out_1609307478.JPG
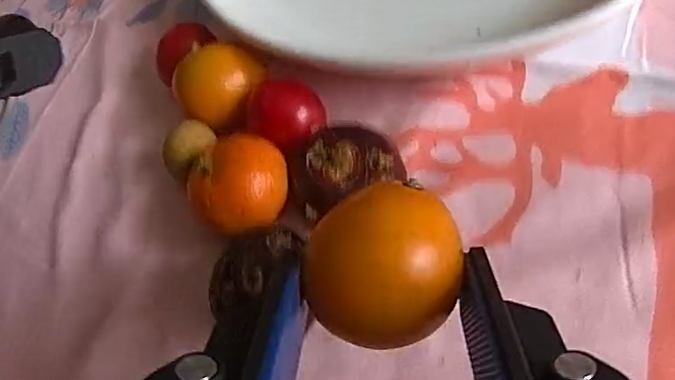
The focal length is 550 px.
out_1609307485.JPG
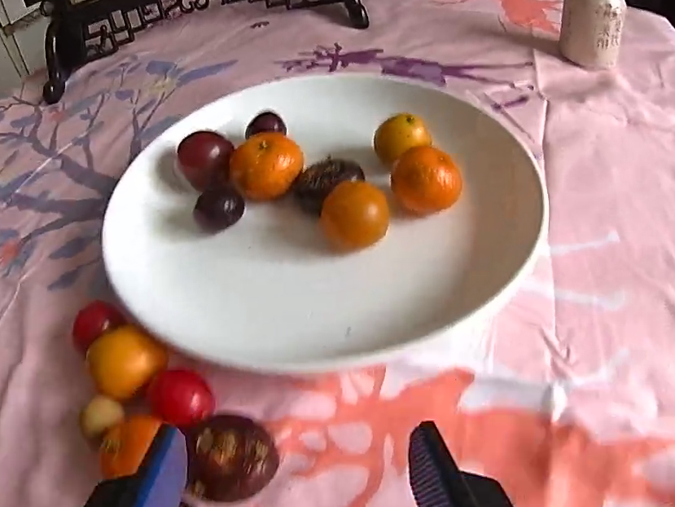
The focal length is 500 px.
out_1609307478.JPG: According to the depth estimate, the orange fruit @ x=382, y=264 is 104 mm from the camera.
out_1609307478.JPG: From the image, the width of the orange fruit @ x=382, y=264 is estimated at 33 mm.
